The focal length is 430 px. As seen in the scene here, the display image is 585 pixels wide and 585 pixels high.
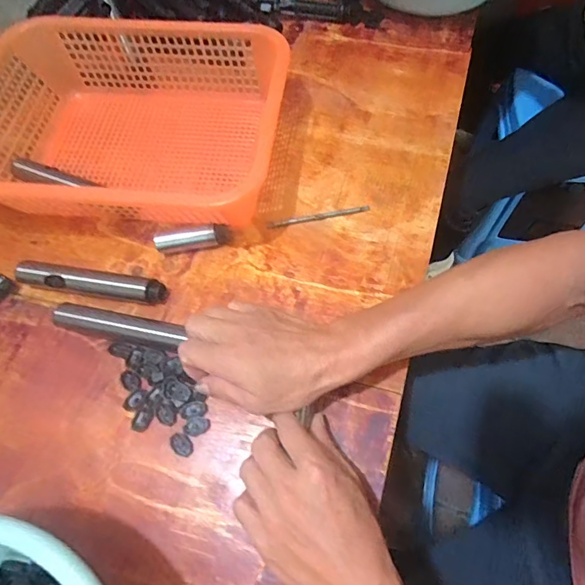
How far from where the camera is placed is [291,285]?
46.0cm

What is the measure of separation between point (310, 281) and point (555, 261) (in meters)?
0.237

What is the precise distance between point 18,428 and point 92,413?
0.067 meters

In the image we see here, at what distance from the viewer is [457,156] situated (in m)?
1.254

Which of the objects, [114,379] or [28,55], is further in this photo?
[28,55]

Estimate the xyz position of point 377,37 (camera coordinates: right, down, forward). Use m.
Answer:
(0.127, -0.373, 0.590)

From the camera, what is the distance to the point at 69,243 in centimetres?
51.6

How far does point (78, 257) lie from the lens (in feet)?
1.676

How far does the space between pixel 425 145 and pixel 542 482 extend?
40.4 cm

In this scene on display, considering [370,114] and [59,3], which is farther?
[59,3]

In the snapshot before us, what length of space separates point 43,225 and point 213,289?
0.714 feet

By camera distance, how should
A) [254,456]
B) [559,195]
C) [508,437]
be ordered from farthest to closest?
[559,195]
[508,437]
[254,456]

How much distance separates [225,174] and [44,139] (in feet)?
0.772

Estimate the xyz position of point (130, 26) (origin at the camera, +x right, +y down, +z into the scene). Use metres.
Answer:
(-0.185, -0.313, 0.514)

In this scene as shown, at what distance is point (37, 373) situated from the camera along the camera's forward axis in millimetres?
463

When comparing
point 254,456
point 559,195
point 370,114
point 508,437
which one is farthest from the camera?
point 559,195

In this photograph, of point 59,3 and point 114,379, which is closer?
point 114,379

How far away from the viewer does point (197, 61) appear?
20.94 inches

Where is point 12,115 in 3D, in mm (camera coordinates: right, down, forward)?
(-321, -211, 543)

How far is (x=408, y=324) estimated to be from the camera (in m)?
0.353

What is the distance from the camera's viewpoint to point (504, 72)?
36.08 inches

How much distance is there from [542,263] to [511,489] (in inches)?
10.30

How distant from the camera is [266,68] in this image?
52.1cm
